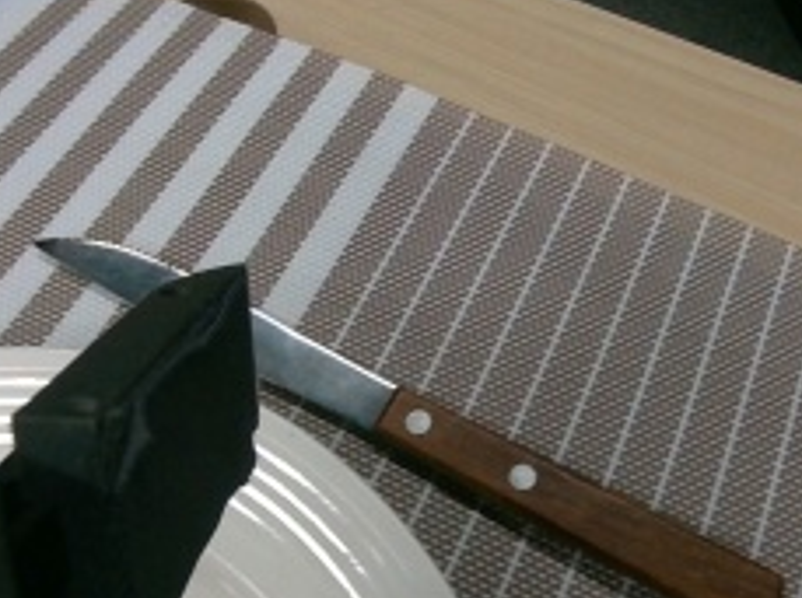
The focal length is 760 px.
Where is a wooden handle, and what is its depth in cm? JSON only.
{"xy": [723, 585], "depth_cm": 16.4}
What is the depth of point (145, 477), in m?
0.07
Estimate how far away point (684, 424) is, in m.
0.19
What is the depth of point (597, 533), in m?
0.17
